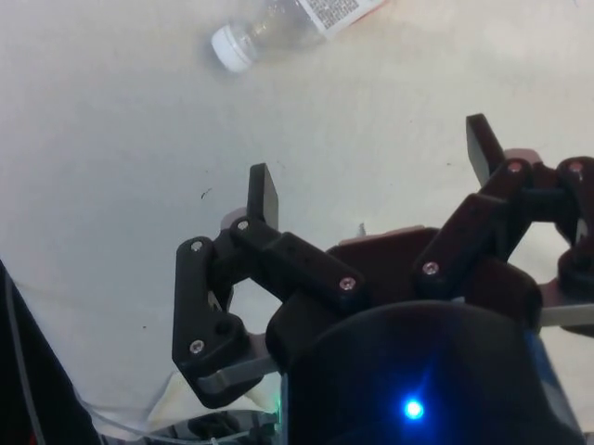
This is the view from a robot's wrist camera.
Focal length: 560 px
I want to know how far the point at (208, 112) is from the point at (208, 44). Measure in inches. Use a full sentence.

The real-world distance between the point at (208, 112) and the point at (208, 44) is approximately 2.3 in.

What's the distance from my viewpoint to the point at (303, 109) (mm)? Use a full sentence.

In camera coordinates, the point at (303, 109) has a depth of 474 mm.

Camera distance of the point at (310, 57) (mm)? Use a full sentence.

The camera sees the point at (310, 57) at a depth of 444 mm.

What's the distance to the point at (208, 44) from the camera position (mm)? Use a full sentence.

In this image, the depth of the point at (208, 44) is roughly 436 mm.

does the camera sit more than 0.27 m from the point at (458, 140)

Yes.

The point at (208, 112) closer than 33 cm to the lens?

No.

